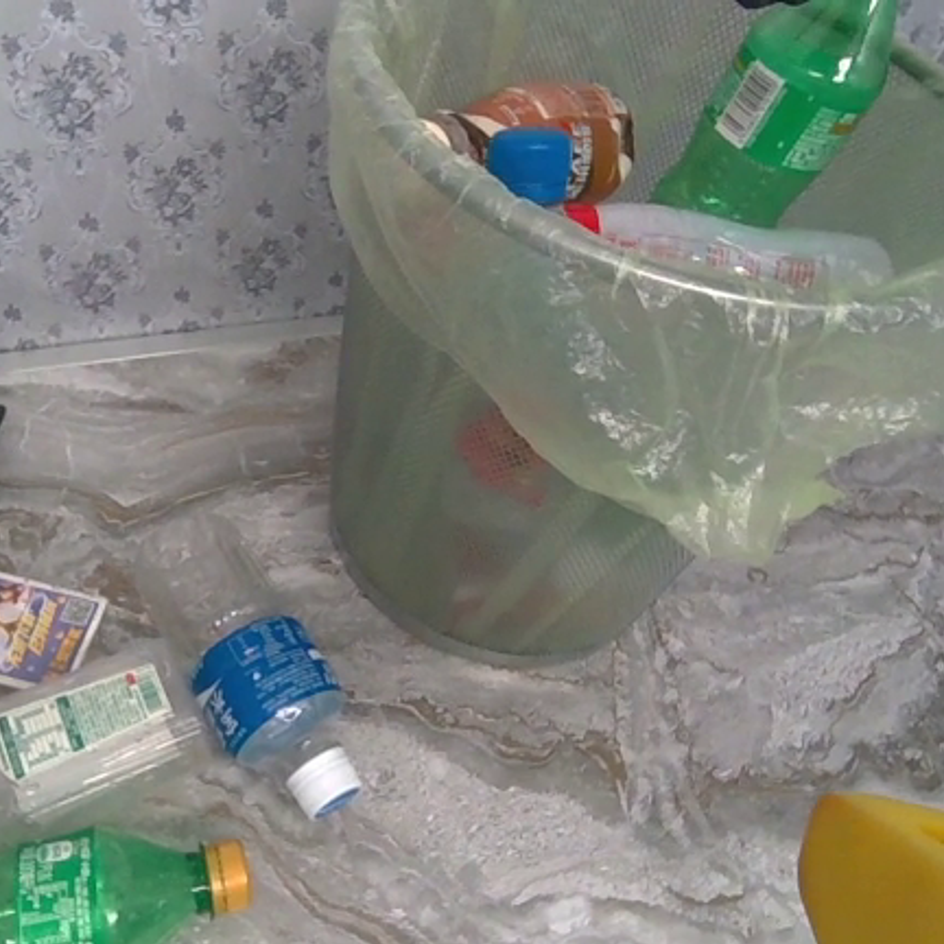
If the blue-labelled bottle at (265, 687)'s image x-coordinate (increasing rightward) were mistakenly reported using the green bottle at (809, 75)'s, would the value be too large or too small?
too large
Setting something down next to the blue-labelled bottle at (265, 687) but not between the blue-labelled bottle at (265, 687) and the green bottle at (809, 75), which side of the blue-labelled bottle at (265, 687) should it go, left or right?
left
